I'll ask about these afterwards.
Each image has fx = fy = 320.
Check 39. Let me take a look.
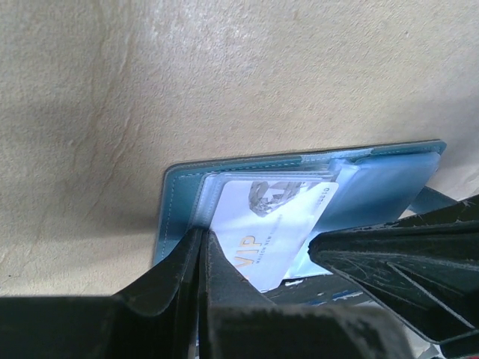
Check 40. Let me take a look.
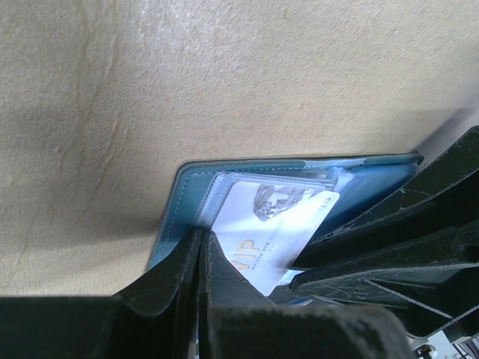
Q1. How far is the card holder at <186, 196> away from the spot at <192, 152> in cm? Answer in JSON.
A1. {"estimate_cm": 2.1}

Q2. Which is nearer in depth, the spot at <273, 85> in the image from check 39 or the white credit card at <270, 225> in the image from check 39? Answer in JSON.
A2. {"estimate": "spot at <273, 85> in the image from check 39"}

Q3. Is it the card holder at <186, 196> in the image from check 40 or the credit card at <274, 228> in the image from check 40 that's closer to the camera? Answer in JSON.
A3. {"estimate": "card holder"}

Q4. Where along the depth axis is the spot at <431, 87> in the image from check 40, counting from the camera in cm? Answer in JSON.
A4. {"estimate_cm": 15.1}

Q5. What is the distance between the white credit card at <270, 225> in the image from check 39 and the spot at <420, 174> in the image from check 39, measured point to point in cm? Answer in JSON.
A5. {"estimate_cm": 9.3}

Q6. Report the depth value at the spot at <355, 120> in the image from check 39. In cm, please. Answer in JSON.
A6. {"estimate_cm": 14.0}

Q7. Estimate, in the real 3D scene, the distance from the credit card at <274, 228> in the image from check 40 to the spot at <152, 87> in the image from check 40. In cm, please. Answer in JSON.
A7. {"estimate_cm": 9.3}

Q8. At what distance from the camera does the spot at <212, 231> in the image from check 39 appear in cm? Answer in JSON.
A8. {"estimate_cm": 13.8}

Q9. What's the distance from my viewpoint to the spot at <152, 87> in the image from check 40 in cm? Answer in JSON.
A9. {"estimate_cm": 8.8}

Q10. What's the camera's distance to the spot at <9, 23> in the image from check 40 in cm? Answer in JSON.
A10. {"estimate_cm": 6.2}

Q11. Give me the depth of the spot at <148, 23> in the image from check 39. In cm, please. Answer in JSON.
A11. {"estimate_cm": 7.6}

